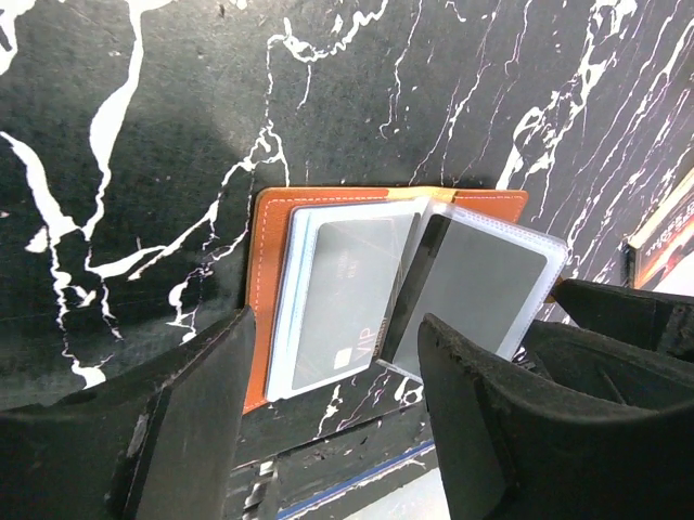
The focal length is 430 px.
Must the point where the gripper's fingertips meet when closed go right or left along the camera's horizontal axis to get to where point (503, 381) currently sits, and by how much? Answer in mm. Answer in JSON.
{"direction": "right", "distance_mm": 34}

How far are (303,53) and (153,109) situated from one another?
0.155 ft

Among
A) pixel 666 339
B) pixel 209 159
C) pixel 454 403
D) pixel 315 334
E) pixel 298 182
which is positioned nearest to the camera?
pixel 454 403

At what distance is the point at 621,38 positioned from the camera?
8.97 inches

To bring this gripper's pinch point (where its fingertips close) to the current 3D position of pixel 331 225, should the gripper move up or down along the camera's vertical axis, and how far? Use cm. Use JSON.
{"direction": "up", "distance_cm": 3.3}

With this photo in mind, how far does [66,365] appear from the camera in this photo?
0.135m

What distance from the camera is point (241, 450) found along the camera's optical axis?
0.713 ft

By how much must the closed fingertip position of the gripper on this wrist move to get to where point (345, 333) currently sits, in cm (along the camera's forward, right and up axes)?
(4.5, 0.5, -1.3)

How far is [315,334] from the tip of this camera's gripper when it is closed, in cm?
3.7

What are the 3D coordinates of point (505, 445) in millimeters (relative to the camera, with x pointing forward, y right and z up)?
(67, 27, -29)

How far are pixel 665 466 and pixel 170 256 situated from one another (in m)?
0.131

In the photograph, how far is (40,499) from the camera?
1.91 inches

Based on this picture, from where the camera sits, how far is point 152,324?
14.6cm

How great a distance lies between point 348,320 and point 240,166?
0.088m

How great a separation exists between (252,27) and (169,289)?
0.085 metres

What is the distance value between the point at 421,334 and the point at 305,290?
0.170 ft

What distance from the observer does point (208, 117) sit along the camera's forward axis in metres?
0.121

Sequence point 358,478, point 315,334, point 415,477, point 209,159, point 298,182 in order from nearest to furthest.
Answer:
point 209,159, point 298,182, point 315,334, point 358,478, point 415,477

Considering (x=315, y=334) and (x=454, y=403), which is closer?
(x=454, y=403)

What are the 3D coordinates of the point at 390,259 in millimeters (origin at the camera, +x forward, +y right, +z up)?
(187, 23, 2)

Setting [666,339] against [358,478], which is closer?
[666,339]

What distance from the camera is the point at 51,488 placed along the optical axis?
0.165 feet

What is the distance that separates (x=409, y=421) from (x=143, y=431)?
0.991 ft

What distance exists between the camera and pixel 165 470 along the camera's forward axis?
0.074 meters

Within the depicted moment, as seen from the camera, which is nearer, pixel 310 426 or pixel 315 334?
pixel 315 334

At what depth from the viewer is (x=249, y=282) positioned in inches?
6.14

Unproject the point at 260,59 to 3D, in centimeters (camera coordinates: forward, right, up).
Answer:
(12.1, -2.2, 5.8)
